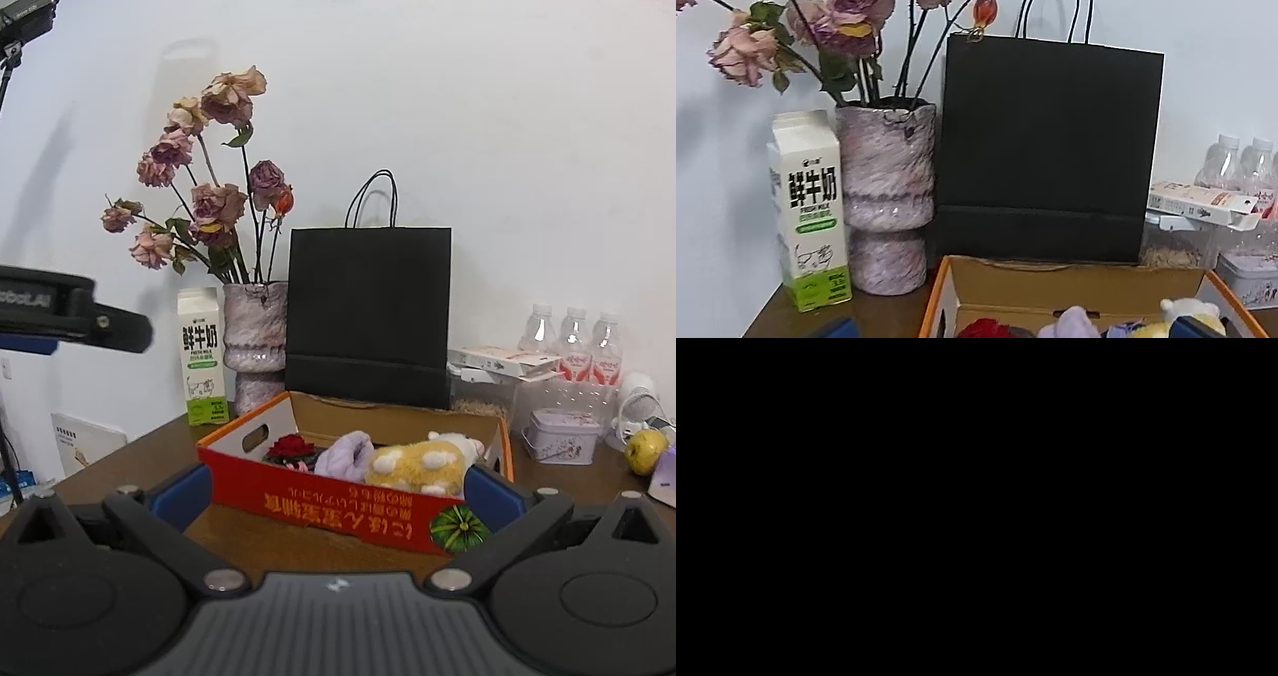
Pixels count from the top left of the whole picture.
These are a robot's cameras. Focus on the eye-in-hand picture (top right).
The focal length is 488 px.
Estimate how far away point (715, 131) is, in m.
0.639
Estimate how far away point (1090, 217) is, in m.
0.588
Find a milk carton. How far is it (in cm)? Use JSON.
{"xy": [810, 210], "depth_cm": 52.1}
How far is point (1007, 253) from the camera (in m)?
0.596
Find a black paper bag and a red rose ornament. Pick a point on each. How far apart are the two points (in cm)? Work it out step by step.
Black paper bag: at (1050, 152), depth ≈ 56.7 cm
Red rose ornament: at (988, 337), depth ≈ 47.7 cm
Gap in the image plane ≈ 20.6 cm
Depth gap = 56.7 - 47.7 = 9.0 cm
Distance = √(gap in the image plane² + depth gap²) = √(20.6² + 9.0²) = 22.5 cm
